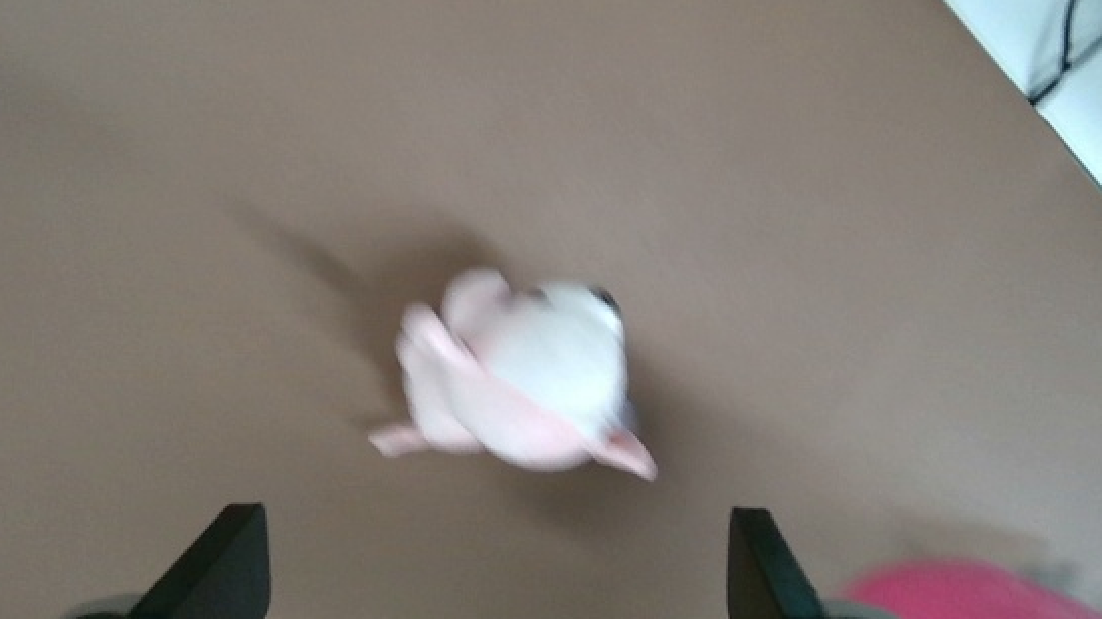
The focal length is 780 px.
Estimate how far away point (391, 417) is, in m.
0.57
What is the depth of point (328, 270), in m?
0.53
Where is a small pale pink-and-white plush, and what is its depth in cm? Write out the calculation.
Location: (515, 374)
Opposite edges: (511, 464), (529, 290)
Size in pixels = sqrt((529 - 511)^2 + (464 - 290)^2) = 175 px
True size ≈ 9.9 cm
Depth = focal length * true size / size in pixels = 780 * 9.9 / 175 = 44.1 cm
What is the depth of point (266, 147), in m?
0.50
